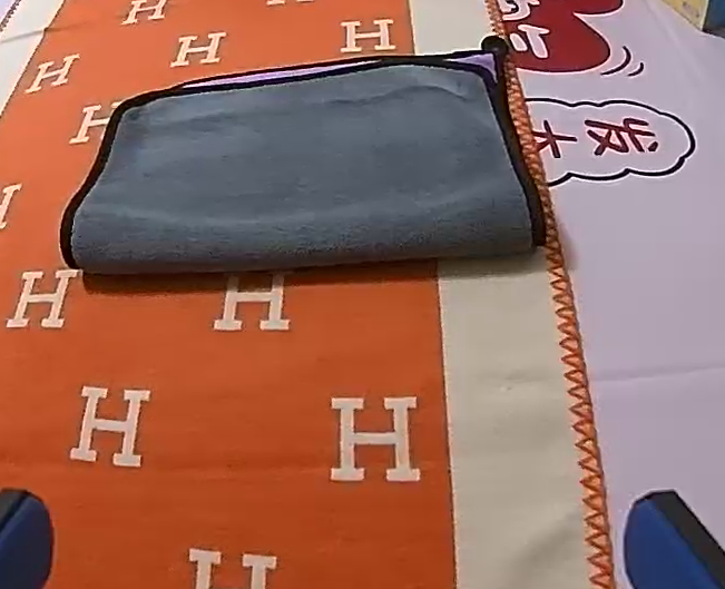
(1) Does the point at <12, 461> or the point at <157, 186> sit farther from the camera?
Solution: The point at <157, 186>.
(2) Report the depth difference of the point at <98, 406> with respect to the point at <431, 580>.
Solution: Approximately 7 cm.
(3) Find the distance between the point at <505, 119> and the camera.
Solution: Approximately 44 cm.
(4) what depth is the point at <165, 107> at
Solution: Approximately 50 cm.
